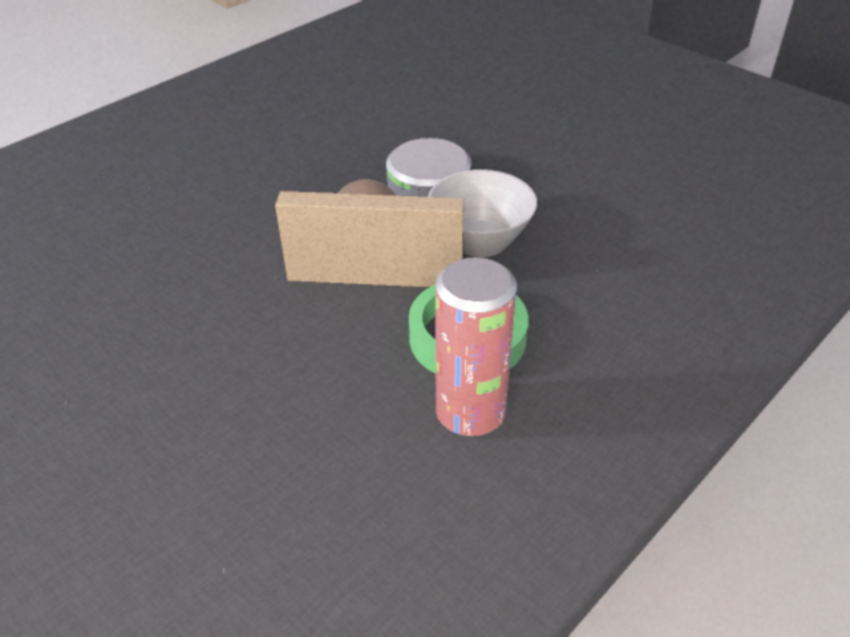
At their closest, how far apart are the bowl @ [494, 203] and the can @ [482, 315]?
13.8 cm
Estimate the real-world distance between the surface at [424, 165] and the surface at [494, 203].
8.2 cm
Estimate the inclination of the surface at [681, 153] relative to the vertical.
90 deg
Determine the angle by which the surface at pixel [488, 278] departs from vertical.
90 deg
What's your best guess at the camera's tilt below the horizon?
43 deg
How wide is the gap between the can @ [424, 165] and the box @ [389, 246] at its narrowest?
9.3 cm
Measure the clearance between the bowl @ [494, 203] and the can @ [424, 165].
1.2 cm
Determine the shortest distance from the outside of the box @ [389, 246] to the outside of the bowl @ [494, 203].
0.5 cm
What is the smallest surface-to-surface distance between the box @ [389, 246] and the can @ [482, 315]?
11.6 cm
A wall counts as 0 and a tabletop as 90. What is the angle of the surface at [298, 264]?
0 deg
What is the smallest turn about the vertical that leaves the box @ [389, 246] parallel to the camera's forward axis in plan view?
85 deg
